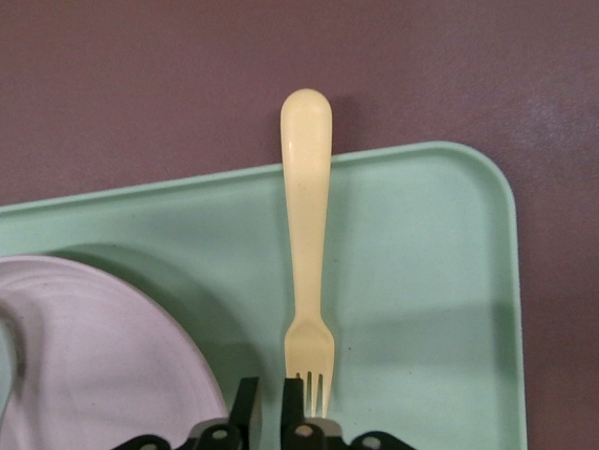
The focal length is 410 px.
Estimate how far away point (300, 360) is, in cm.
20.3
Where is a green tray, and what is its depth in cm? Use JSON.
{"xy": [420, 309], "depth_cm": 19.7}
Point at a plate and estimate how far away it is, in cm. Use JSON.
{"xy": [111, 372], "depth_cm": 22.5}
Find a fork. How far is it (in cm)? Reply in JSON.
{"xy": [307, 110], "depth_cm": 16.6}
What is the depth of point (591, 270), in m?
0.185
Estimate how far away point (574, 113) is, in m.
0.175
